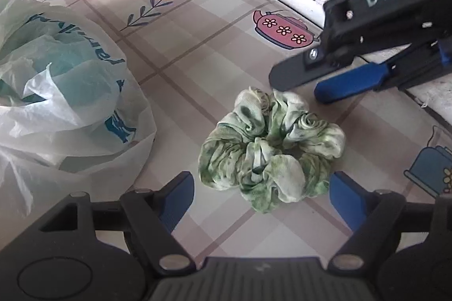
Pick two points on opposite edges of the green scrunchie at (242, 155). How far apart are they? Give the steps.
Actual size ≈ 6.5 cm
Opposite edges: (248, 200), (300, 97)
Size in the image = √((300 − 248)² + (200 − 97)²) = 115 px
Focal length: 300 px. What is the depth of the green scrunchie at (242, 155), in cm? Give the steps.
Distance = focal length × actual size ÷ size in the image = 300 × 6.5 ÷ 115 = 17.0 cm
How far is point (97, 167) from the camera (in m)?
0.161
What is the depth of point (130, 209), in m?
0.082
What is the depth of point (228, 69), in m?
0.253
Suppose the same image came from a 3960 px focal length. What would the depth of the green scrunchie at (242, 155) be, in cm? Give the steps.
Distance = focal length × actual size ÷ size in the image = 3960 × 6.5 ÷ 115 = 223.8 cm
